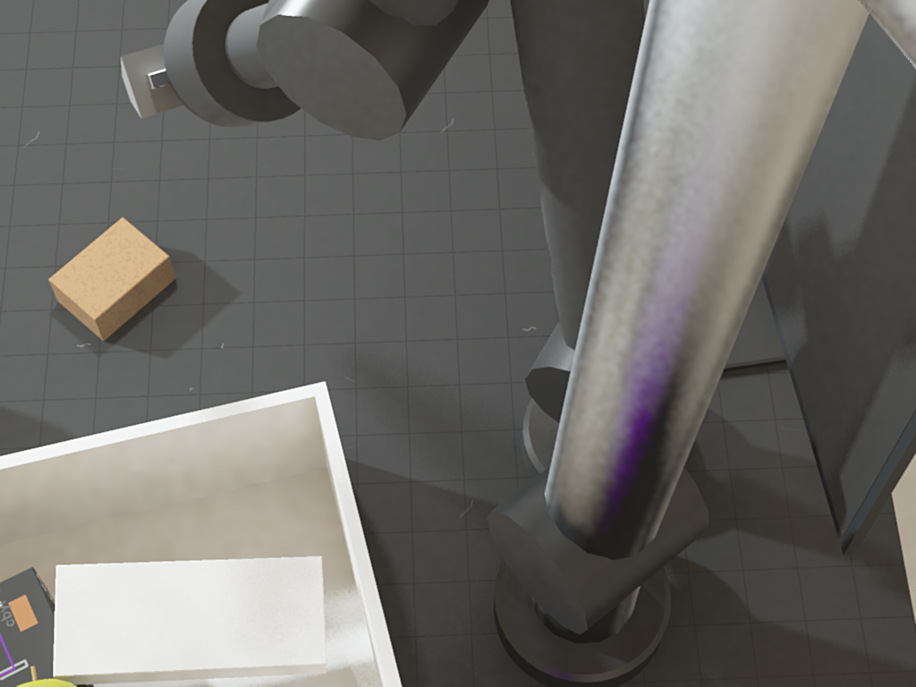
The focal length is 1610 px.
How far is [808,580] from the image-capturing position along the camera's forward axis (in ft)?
3.761

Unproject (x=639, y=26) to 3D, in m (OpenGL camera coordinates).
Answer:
(0.088, 0.154, -0.786)

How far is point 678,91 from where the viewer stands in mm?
544

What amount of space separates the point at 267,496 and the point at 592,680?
0.893ft

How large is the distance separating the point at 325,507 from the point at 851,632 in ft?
1.254

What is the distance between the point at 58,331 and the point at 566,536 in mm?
494

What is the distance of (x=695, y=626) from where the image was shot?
3.707 ft

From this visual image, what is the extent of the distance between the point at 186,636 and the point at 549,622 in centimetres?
24.0

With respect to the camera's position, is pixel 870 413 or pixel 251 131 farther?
pixel 251 131

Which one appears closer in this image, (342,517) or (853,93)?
(853,93)

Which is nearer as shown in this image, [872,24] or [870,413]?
[872,24]

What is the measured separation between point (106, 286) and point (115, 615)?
288 mm

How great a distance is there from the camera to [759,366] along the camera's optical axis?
4.017ft

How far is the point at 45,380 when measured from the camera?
122.0cm

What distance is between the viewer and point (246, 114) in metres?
0.927

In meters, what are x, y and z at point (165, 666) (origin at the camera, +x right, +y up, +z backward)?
(-0.186, -0.206, -1.026)

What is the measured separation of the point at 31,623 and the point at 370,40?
1.654 feet

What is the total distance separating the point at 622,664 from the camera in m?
1.081

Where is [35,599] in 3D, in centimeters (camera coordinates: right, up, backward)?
(-27.8, -16.8, -106.0)

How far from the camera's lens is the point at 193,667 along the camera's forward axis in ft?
3.375

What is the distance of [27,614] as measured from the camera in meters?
1.055

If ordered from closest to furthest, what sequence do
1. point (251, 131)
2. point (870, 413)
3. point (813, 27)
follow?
1. point (813, 27)
2. point (870, 413)
3. point (251, 131)

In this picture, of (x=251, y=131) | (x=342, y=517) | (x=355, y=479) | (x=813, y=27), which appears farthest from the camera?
(x=251, y=131)
